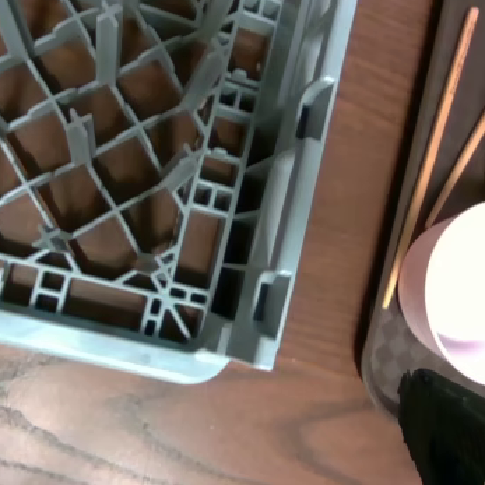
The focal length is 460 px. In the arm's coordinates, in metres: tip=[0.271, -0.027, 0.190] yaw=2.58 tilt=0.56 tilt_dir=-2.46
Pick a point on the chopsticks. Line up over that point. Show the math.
Chopsticks: pixel (431, 164)
Where the gripper would land: (121, 309)
Offset right in the picture ~ 0.222 m
Offset up in the picture ~ 0.105 m
Picture right, in the arm's axes = (cos(yaw), sin(yaw)) = (cos(2.58), sin(2.58)) = (-0.846, 0.533)
Picture up, in the arm's axes = (-sin(yaw), cos(yaw)) = (-0.533, -0.846)
Move = offset right * picture right + offset up * picture up = 0.222 * (-0.846, 0.533) + 0.105 * (-0.533, -0.846) = (-0.244, 0.029) m
New position = tip + move = (0.271, -0.027) + (-0.244, 0.029) = (0.027, 0.002) m
Distance to move = sqrt((-0.244)**2 + 0.029**2) = 0.246 m
Lined up before the move (within 0.02 m)? 0.246 >= 0.02, so no
